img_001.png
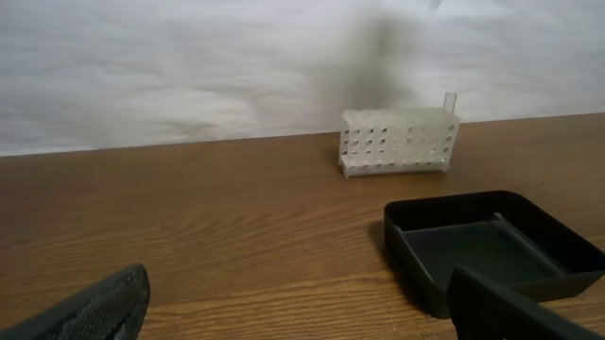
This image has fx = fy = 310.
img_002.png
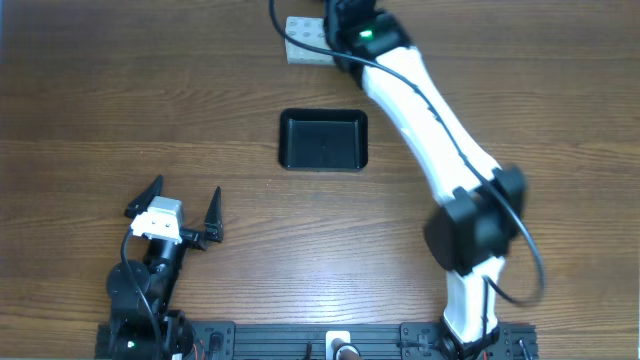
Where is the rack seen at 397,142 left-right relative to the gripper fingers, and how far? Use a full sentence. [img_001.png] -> The lateral move that lines the hand up with the rack seen at 397,142 is 0.149 metres right.
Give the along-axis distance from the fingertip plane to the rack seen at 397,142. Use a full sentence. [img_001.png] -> In the gripper's forward direction, the gap from the tips to the rack seen at 397,142 measures 0.388 metres.
